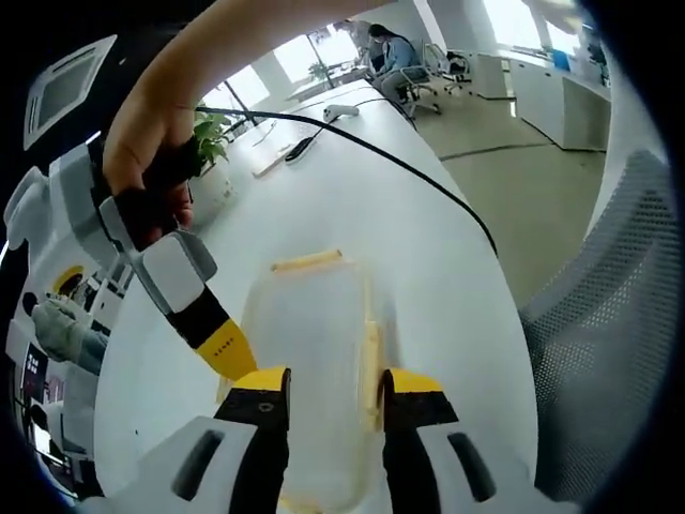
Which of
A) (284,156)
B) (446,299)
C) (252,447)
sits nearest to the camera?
(252,447)

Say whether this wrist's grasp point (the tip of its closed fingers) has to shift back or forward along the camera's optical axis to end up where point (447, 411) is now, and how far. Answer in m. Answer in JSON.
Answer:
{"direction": "back", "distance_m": 0.059}

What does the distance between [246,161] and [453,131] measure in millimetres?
2022

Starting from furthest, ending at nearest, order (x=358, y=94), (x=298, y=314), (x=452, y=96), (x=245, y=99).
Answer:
(x=245, y=99)
(x=452, y=96)
(x=358, y=94)
(x=298, y=314)

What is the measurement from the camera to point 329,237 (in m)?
0.294

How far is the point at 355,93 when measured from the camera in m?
0.861

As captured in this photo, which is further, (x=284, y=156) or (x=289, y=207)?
(x=284, y=156)

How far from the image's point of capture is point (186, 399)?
223 millimetres

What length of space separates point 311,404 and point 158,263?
0.558 feet

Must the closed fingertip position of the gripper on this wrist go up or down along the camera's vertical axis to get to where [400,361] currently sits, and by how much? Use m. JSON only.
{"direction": "down", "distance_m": 0.029}

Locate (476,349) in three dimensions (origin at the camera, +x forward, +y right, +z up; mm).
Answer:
(148, 109, -68)

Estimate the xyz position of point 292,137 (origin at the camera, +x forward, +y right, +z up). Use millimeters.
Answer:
(696, -166, 448)

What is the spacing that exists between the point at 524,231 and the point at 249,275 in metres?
1.360

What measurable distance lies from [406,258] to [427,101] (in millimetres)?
3300

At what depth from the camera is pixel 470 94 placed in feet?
7.330

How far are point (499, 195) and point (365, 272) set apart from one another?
1444 mm

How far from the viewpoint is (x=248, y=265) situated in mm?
333

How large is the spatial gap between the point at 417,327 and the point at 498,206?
138.1 cm

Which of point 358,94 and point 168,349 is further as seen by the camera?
point 358,94

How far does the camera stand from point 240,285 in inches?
12.33

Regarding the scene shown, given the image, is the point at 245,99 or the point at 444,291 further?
the point at 245,99

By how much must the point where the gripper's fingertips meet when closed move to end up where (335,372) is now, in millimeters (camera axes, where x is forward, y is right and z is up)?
(61, -1, -45)

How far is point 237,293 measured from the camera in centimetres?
30.4

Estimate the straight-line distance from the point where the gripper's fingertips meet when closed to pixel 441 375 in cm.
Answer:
9.3

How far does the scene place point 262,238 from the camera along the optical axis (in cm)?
36.0

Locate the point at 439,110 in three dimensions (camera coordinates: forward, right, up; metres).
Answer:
(2.085, 1.207, 1.870)

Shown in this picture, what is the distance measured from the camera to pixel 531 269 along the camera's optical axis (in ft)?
2.754
